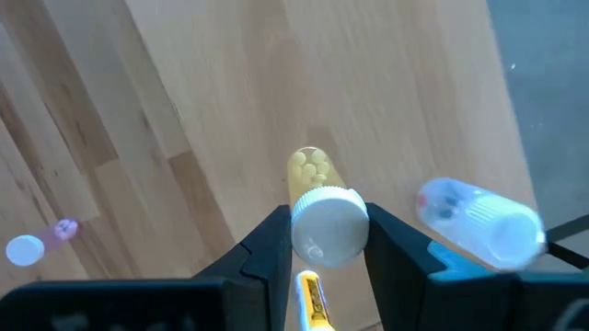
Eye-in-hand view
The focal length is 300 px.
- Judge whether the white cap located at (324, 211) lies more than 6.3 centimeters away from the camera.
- Yes
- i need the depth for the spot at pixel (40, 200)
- Estimated at 31.0 centimeters.
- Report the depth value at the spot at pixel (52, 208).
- About 31.3 centimeters.
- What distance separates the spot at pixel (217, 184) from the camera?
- Estimated at 17.8 centimeters.
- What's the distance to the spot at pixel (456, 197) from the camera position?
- About 16.1 centimeters from the camera.
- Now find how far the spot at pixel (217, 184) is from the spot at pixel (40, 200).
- ~26.3 centimeters
